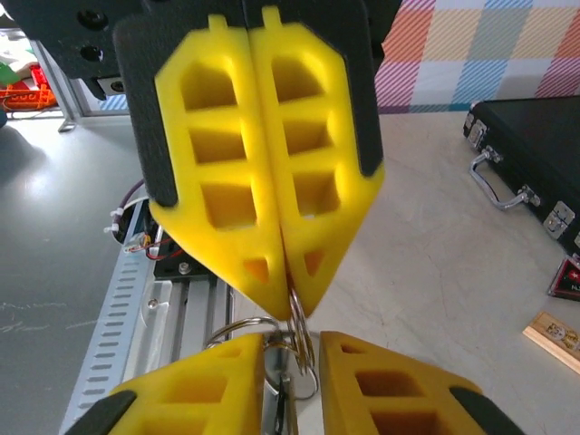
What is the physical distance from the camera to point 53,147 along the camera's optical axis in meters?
0.586

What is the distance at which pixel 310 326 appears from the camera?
355mm

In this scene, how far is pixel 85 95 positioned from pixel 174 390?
722mm

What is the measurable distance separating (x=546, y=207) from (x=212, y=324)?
41.8 cm

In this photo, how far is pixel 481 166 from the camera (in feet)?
1.772

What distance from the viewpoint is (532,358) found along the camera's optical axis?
0.329 meters

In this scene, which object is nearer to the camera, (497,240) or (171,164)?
(171,164)

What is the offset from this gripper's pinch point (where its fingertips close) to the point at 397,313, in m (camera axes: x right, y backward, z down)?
(0.113, -0.271, 0.062)

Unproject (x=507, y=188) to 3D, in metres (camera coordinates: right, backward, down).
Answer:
(0.315, -0.503, -0.042)

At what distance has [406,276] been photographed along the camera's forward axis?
0.398 meters

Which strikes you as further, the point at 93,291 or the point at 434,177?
the point at 434,177

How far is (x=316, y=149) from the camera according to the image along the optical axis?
0.073m

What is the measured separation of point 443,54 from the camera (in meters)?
0.660

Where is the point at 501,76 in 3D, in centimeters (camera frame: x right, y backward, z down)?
(42.8, -69.9, -28.2)

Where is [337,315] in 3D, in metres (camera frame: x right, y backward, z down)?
(0.053, -0.363, 0.099)

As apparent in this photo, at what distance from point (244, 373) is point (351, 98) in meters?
0.060

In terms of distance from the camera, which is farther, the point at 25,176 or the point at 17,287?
the point at 25,176

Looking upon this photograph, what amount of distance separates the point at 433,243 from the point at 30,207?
53.0cm

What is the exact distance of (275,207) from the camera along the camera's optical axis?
0.073 m

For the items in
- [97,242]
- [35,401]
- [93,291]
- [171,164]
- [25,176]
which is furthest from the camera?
[25,176]

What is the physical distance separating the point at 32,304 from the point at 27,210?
16.6cm

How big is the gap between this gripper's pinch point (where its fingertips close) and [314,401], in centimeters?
24.5

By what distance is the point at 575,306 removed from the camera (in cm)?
36.8

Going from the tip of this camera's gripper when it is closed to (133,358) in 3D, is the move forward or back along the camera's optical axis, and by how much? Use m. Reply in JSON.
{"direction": "forward", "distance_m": 0.237}

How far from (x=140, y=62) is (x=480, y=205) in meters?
0.508

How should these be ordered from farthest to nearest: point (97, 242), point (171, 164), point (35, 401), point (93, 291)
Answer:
1. point (97, 242)
2. point (93, 291)
3. point (35, 401)
4. point (171, 164)

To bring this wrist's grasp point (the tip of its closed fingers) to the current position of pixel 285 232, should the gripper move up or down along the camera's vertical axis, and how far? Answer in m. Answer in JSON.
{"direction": "up", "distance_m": 0.032}
